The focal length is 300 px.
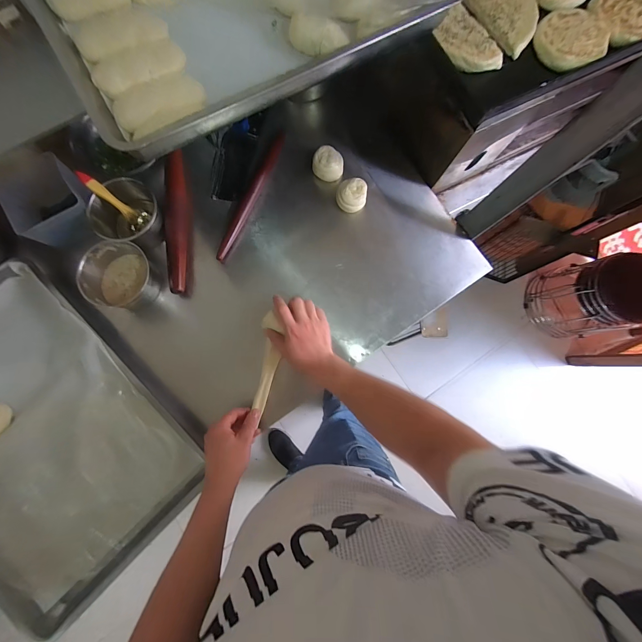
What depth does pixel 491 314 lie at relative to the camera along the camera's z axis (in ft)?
5.82

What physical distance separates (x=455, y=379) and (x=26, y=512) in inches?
78.72

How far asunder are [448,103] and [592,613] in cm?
70.1

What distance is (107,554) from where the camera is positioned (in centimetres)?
54.9

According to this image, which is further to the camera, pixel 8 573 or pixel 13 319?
pixel 13 319

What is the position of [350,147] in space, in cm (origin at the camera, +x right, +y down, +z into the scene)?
(7.7, -46.3, 80.0)

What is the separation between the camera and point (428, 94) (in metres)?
0.60

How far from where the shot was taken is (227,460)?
0.47m

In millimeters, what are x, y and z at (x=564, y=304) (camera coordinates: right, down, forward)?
(1242, -85, 1585)

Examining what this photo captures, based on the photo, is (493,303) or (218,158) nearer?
(218,158)

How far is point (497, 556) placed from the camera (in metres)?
0.20

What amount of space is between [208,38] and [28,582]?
977mm

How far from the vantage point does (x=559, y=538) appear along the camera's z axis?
19.1 cm

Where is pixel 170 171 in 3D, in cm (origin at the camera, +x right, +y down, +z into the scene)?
(-32.1, -31.7, 62.5)

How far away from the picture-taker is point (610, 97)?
14.46 inches

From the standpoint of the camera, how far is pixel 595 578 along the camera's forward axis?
0.16 meters

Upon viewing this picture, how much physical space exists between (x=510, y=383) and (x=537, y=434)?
0.33 m

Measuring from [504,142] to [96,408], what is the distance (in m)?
1.02

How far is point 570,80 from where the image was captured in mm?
541

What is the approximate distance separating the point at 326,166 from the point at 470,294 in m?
1.43

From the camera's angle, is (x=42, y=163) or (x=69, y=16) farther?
(x=42, y=163)

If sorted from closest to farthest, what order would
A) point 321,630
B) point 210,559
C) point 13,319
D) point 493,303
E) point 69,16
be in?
point 321,630, point 210,559, point 69,16, point 13,319, point 493,303

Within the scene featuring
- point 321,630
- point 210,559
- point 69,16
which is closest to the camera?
point 321,630
